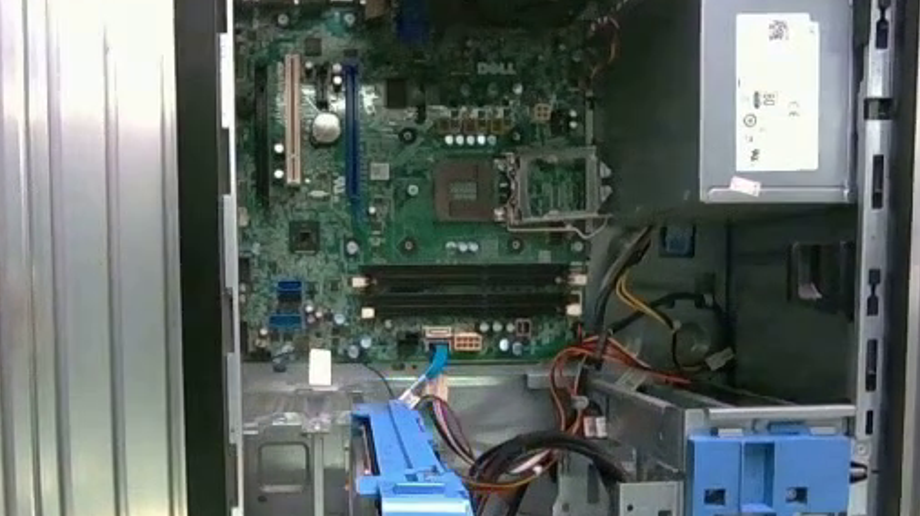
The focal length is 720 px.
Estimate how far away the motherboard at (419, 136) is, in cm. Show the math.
Physical size ≈ 23.3 cm
Edge pixels: (419, 9), (419, 358)
Size in the image = 358 - 9 = 349 px
Distance from the camera = focal length · physical size / size in the image = 720 · 23.3 / 349 = 48.1 cm
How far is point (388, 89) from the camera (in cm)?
48.6
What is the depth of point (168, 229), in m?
0.505
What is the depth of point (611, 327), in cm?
50.7
